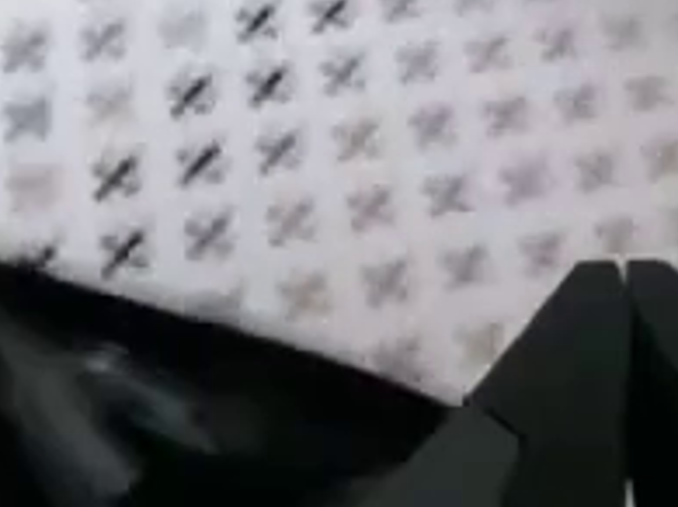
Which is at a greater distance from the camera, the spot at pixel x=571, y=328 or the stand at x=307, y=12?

the stand at x=307, y=12

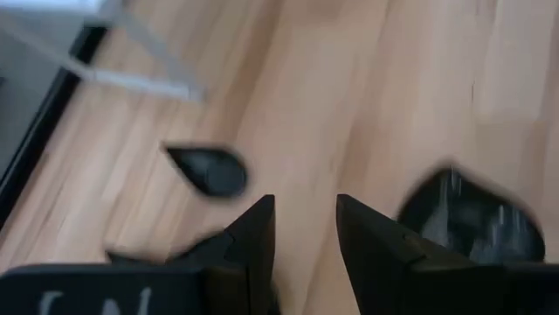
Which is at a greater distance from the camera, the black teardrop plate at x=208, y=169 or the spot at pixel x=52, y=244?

the spot at pixel x=52, y=244

